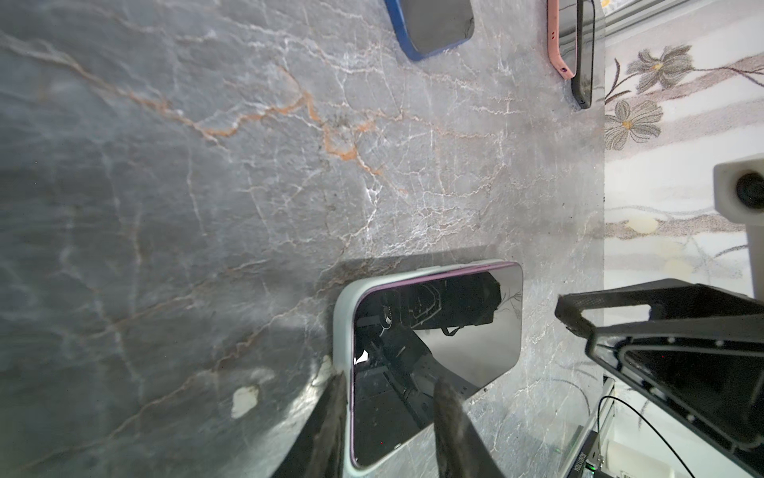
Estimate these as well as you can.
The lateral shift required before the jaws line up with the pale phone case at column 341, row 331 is 1.9 cm left.
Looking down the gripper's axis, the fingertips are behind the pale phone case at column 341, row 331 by 1.8 cm.
